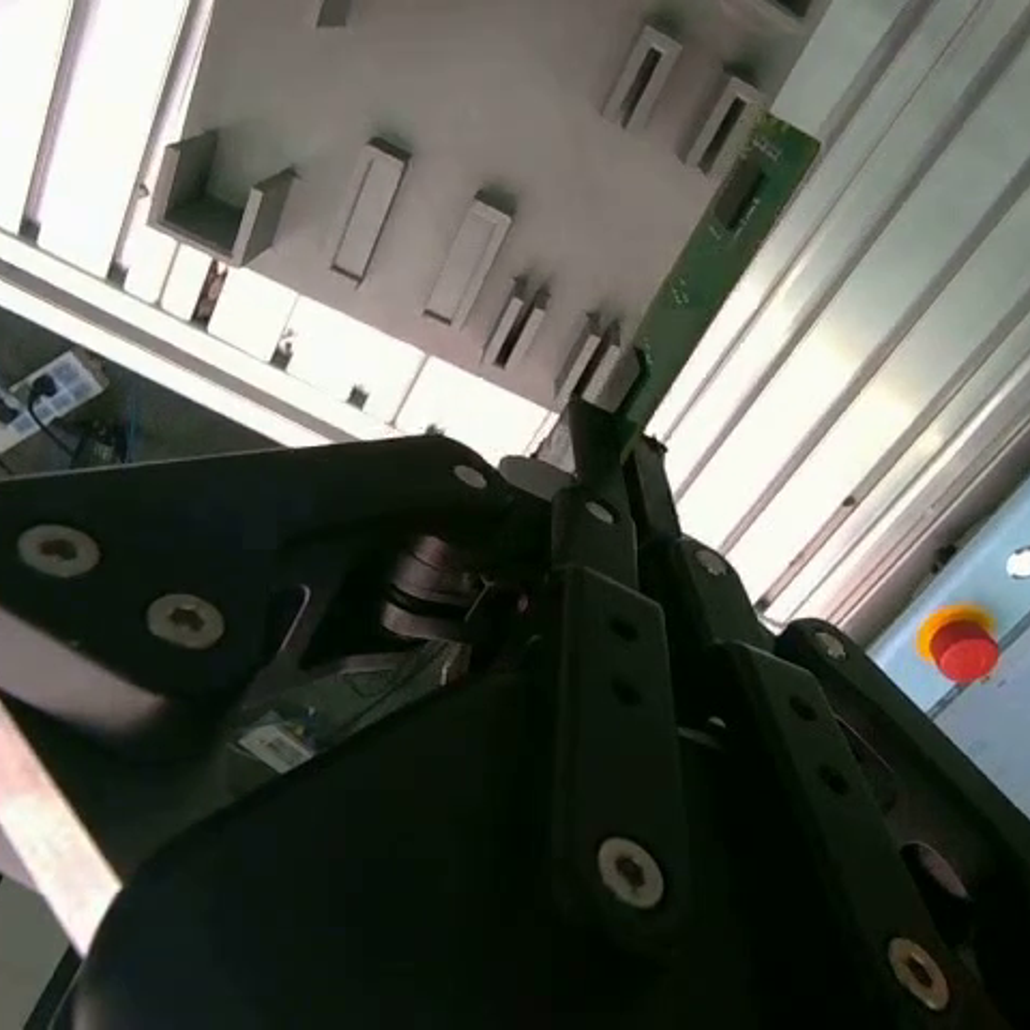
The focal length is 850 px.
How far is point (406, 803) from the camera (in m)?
0.069
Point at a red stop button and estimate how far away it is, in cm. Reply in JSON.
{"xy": [964, 649], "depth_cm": 39.7}
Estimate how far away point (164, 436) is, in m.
1.346
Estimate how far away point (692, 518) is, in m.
0.437
